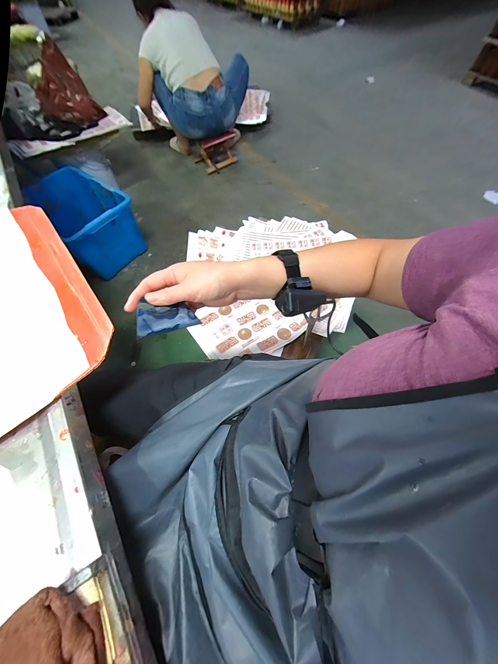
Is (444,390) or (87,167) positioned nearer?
(444,390)

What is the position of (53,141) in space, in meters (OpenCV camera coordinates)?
(-0.963, -0.936, 1.162)

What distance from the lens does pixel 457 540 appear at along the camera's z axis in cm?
10.0

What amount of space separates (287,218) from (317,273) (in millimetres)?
618

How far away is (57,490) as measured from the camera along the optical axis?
290mm

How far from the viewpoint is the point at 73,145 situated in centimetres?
121.2

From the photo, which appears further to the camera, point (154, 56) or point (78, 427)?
point (154, 56)

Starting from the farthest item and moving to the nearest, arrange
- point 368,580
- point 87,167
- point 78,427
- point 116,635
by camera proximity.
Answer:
point 87,167
point 78,427
point 116,635
point 368,580

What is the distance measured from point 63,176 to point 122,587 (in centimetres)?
178.2

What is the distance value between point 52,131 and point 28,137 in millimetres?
116

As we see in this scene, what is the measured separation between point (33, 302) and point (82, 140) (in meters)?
1.39

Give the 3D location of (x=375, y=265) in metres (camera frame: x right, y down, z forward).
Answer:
(0.179, -0.093, 0.333)

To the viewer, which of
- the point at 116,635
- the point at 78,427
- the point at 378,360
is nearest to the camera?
the point at 378,360

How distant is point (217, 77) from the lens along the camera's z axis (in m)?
1.37

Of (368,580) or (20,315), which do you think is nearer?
(368,580)

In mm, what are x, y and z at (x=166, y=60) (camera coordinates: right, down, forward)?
(-478, -1574, 1369)

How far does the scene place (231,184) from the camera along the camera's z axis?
1660 mm

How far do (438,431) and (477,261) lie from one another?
5.27 inches

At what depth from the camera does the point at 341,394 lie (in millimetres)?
177

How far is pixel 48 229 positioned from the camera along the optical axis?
48.4cm

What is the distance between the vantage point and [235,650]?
0.863 feet

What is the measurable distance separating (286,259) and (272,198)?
1.52m

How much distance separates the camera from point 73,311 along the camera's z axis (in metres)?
0.40
